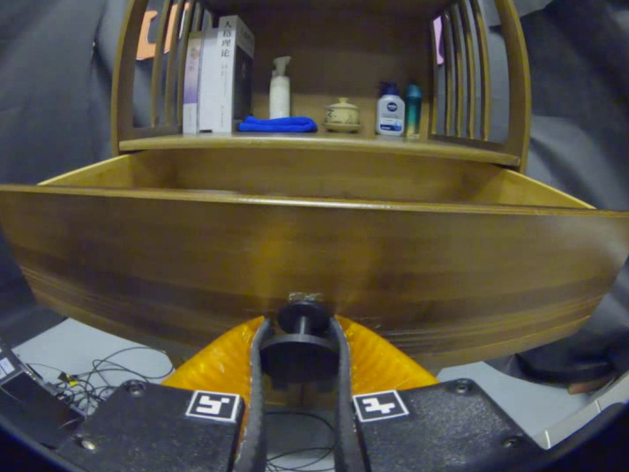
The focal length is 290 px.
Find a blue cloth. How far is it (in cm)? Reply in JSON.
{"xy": [286, 124], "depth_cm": 49.6}
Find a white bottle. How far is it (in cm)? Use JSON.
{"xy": [279, 85], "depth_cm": 56.3}
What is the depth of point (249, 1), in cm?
47.1
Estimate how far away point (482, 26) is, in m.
0.303
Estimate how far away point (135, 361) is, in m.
0.738
